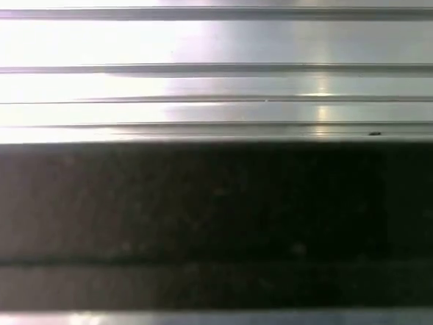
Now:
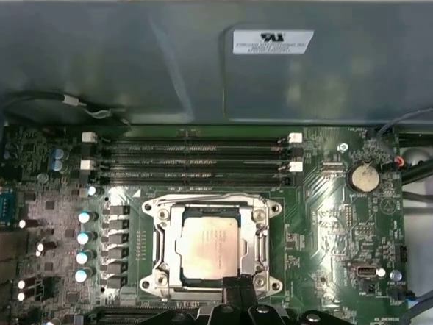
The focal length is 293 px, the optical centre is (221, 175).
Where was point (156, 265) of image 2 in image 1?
out of view
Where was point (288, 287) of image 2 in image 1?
out of view
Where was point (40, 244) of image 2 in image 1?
out of view
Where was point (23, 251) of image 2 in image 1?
out of view
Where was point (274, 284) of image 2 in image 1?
out of view
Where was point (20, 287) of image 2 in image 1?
out of view
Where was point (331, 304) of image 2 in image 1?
out of view
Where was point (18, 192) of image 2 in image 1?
out of view
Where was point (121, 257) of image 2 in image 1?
out of view
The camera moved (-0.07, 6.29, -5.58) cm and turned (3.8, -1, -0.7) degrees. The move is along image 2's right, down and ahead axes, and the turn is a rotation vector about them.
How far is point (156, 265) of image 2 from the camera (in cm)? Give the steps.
Same point in image 1: out of view, so can't triangulate
Estimated depth ≈ 20.8 cm
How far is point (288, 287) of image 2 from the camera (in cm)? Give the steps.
Same point in image 1: out of view, so can't triangulate
Estimated depth ≈ 21.0 cm
